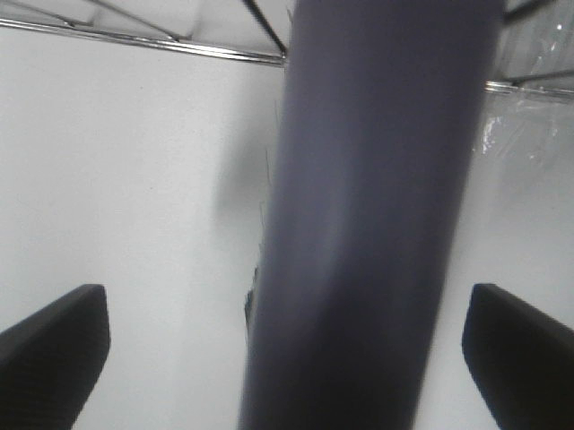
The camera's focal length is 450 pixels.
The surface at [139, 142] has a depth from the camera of 18 centimetres.
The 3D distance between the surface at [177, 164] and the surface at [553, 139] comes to 14 centimetres.
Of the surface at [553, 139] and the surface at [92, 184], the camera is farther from the surface at [92, 184].
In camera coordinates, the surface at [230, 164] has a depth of 17 centimetres.
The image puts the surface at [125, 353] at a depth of 20 centimetres.
